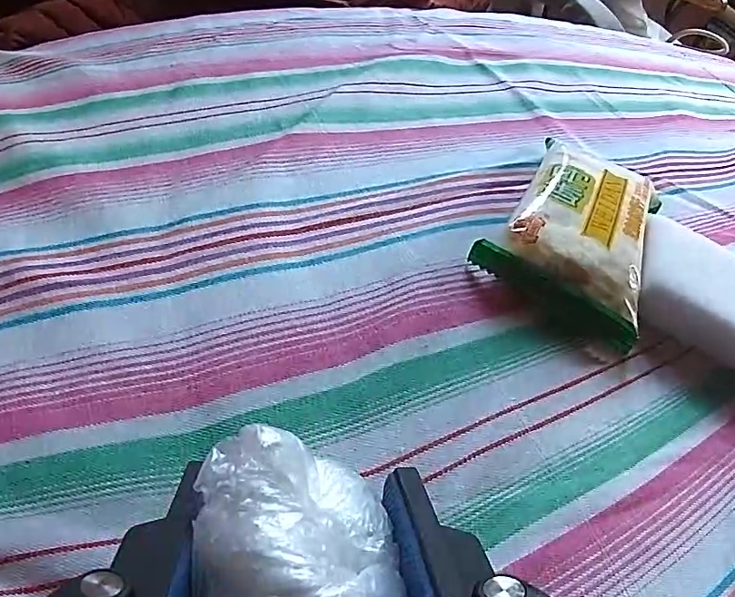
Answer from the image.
1. Checking: how far is the white sponge at (730, 318) from the striped counter at (122, 282)?
(A) 3 inches
(B) 5 inches
(C) 8 inches
(C) 8 inches
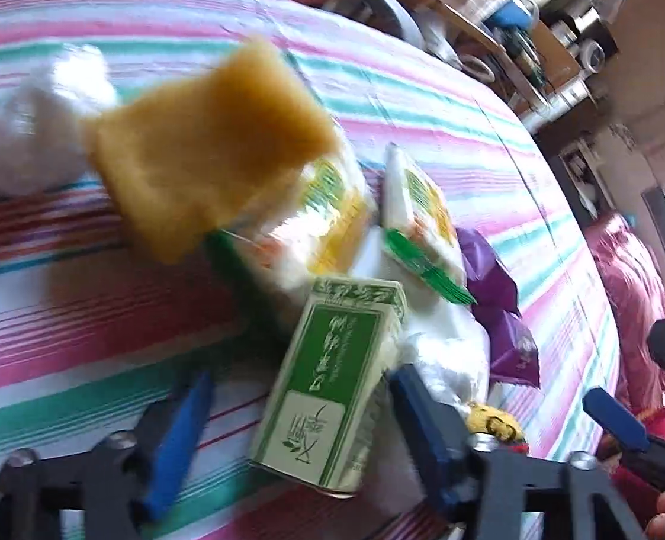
2. Checking: how far is the spot at pixel (568, 160) from the white crumpled ball at (38, 137)?
(A) 51 inches
(B) 110 inches
(B) 110 inches
